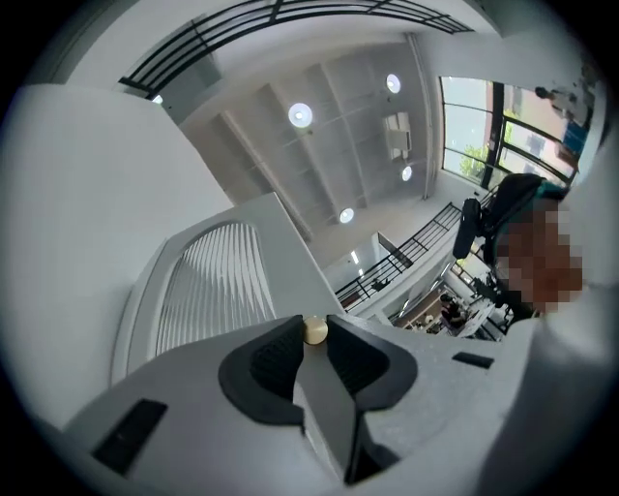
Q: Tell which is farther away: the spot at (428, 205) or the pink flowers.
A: I don't see any pink flowers in this image.
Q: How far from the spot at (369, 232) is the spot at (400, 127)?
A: approximately 3.90 meters
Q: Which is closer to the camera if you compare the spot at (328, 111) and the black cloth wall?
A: I can't tell, because I don't see any black cloth wall.
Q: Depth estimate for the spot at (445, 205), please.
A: approximately 4.36 meters
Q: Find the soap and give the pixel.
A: I don't see any soap in this image.
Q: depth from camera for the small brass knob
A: approximately 0.10 meters
